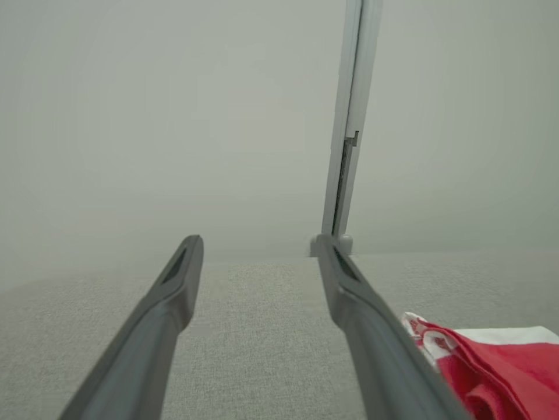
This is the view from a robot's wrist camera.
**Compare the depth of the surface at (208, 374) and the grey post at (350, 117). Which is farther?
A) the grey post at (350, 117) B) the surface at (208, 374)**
A)

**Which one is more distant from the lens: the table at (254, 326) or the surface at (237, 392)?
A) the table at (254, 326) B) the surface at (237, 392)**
A)

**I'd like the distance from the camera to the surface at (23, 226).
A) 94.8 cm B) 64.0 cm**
B)

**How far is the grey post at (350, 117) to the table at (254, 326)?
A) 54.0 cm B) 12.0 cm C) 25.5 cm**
A)

